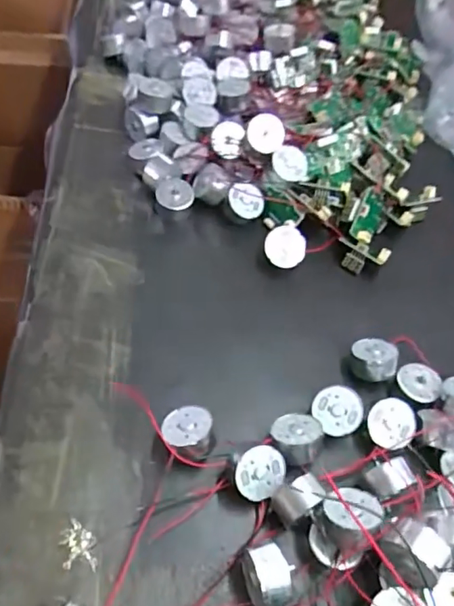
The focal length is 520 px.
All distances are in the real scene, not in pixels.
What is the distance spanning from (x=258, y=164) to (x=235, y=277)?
79 mm

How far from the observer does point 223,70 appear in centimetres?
40.1

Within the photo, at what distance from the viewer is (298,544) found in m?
0.22

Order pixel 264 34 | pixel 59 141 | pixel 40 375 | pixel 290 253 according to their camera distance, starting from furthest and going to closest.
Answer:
pixel 264 34
pixel 59 141
pixel 290 253
pixel 40 375

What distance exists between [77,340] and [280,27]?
287mm

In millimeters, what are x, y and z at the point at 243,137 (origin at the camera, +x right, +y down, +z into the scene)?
(10, -106, 348)

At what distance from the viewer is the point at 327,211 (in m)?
0.34

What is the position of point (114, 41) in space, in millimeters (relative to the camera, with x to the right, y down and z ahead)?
(-89, -203, 425)

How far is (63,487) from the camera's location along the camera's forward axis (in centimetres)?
22.3

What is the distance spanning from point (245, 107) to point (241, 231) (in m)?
0.11

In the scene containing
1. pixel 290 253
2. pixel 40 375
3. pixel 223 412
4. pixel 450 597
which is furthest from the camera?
pixel 290 253

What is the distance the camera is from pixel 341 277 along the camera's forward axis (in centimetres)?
33.0

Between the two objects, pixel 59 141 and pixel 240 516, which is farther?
pixel 59 141

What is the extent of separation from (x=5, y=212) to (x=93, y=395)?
29.8 centimetres

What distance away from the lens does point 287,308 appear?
0.31m

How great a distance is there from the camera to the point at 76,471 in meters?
0.23

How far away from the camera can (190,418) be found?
0.775ft

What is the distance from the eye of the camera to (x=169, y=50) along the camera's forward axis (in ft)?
1.37

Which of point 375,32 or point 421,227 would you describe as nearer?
point 421,227

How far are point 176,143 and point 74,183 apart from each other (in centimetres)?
7.4

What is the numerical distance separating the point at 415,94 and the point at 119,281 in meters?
0.32

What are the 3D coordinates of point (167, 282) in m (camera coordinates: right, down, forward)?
(-0.035, -0.011, 0.302)
